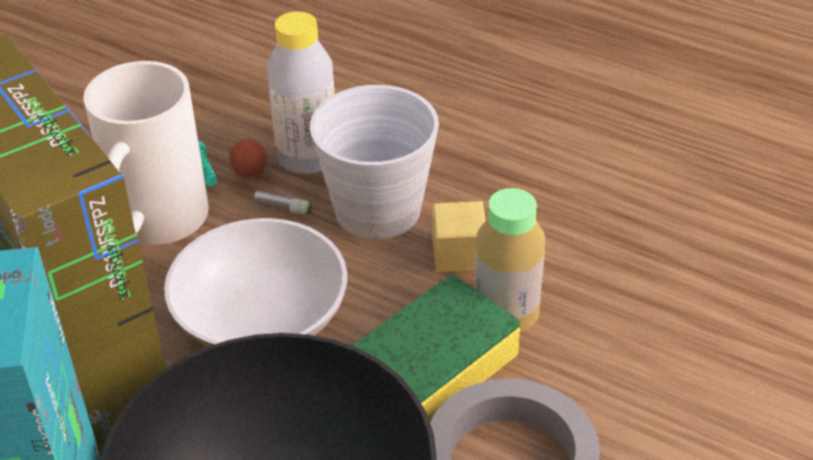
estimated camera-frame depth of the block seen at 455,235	872 millimetres
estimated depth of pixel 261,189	965 millimetres
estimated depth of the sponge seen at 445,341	803 millimetres
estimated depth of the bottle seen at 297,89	922 millimetres
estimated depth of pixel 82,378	728 millimetres
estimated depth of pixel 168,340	852 millimetres
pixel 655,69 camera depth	1071 millimetres
